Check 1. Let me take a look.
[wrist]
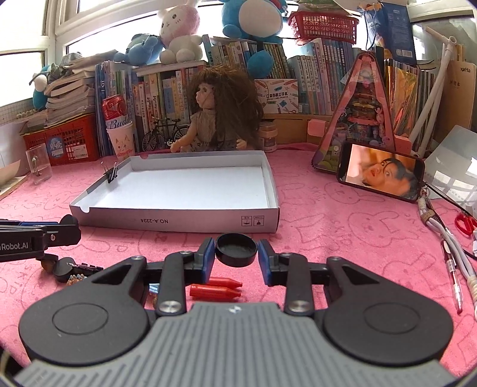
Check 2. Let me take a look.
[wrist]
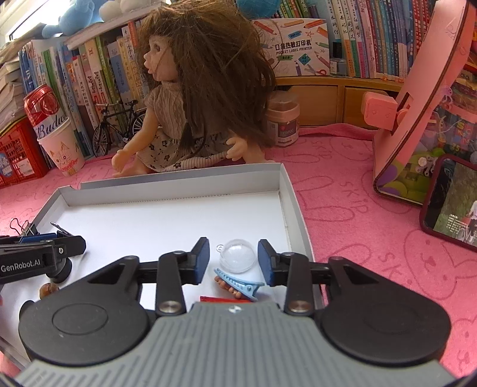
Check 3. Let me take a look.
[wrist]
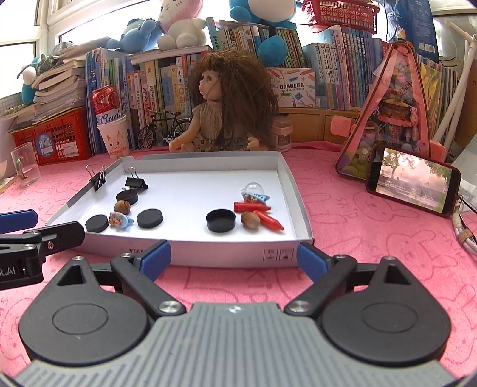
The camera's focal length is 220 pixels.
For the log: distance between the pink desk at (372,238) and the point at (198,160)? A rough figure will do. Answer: About 30cm apart.
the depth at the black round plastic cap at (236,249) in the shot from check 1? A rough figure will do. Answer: Roughly 14cm from the viewpoint.
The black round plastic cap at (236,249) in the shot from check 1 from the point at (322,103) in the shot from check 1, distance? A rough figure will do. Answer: They're about 56cm apart.
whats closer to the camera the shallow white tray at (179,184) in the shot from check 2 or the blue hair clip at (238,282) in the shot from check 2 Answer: That would be the blue hair clip.
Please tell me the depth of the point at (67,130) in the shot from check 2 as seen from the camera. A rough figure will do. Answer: About 31cm.
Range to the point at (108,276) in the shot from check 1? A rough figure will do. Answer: Its depth is about 7cm.
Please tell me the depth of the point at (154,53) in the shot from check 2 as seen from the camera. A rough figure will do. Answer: Looks like 22cm.
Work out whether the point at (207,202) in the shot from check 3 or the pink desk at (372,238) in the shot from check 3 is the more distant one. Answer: The point at (207,202) in the shot from check 3 is more distant.
